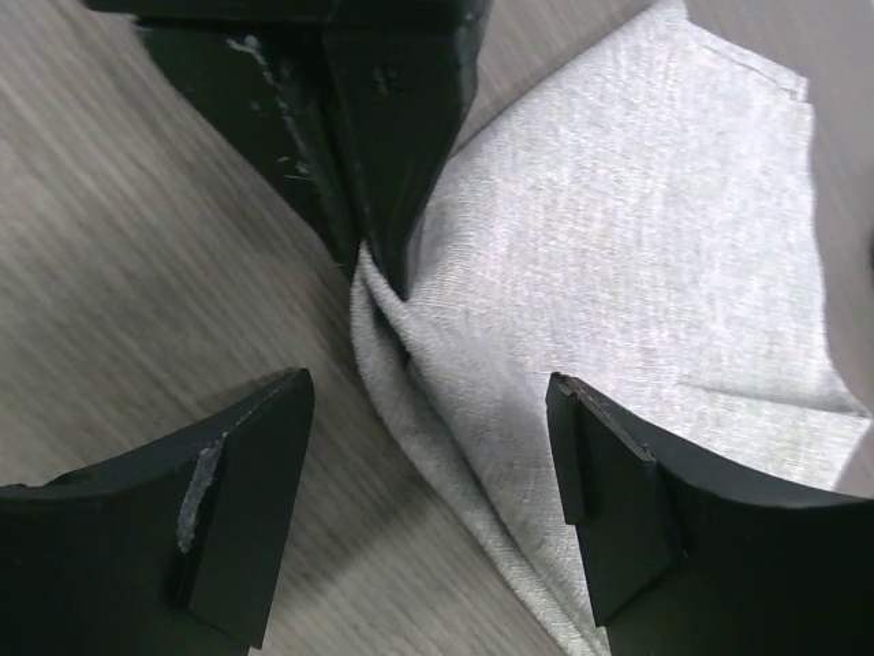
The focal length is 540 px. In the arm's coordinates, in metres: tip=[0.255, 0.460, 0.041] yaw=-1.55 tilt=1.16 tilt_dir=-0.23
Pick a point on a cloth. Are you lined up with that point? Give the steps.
Cloth: at (617, 238)
Where the gripper would land, going straight down: (410, 395)
Gap right in the picture: about 0.102 m
Gap up in the picture: about 0.073 m
Picture right, in the arm's axes = (cos(yaw), sin(yaw)) = (cos(-1.55), sin(-1.55)) = (0.021, -1.000)
Picture up, in the arm's axes = (-sin(yaw), cos(yaw)) = (1.000, 0.021)
Move = gap right * picture right + gap up * picture up = 0.102 * (0.021, -1.000) + 0.073 * (1.000, 0.021) = (0.075, -0.100) m
New position = tip + move = (0.255, 0.460) + (0.075, -0.100) = (0.330, 0.360) m
Length of the move = sqrt(0.075^2 + (-0.100)^2) = 0.125 m
Lined up (within 0.02 m)? 0.125 >= 0.02, so no
